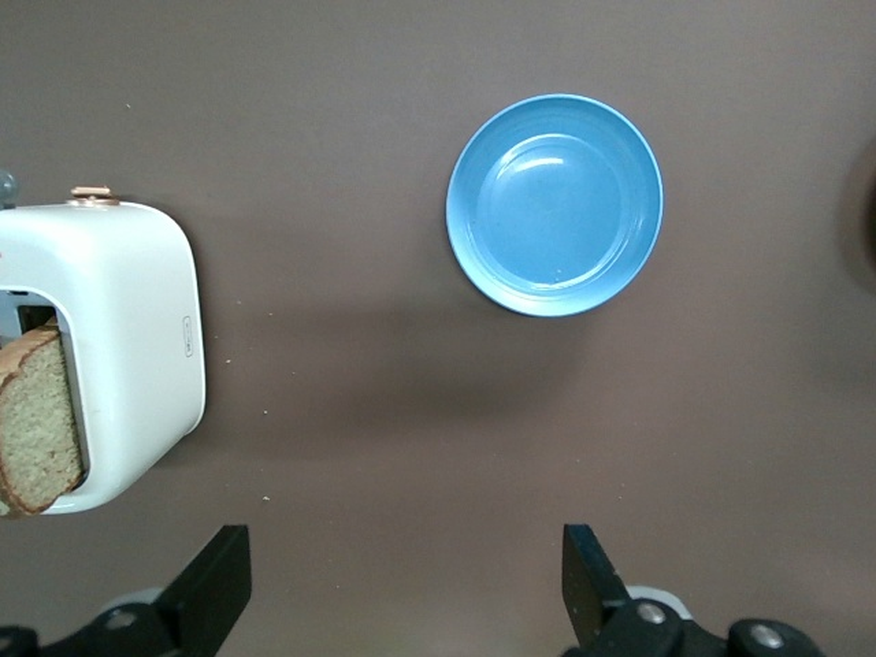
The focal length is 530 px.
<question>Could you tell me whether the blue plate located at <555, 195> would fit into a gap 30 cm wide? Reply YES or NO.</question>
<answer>YES</answer>
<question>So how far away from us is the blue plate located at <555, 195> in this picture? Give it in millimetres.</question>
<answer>496 mm</answer>
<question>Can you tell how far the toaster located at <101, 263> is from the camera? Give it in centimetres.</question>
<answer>36.4 cm</answer>
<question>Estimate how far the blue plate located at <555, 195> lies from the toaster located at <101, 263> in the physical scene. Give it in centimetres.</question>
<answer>37.5 cm</answer>
